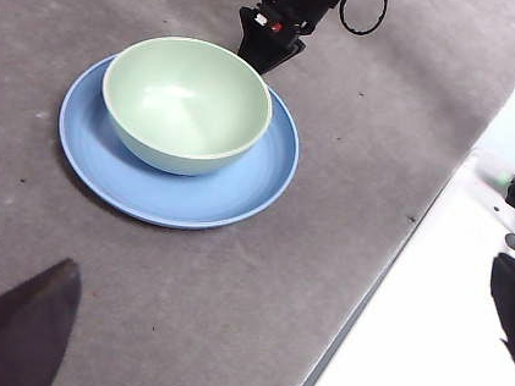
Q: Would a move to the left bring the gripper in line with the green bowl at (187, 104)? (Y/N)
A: Y
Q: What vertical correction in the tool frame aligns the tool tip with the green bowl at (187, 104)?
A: 0.08 metres down
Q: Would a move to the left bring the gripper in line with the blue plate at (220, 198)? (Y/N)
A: Y
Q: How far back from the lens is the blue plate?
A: 0.46 metres
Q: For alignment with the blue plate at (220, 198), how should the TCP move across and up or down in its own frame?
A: 0.06 metres left, 0.14 metres down
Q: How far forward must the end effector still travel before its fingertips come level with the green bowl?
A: 0.38 metres
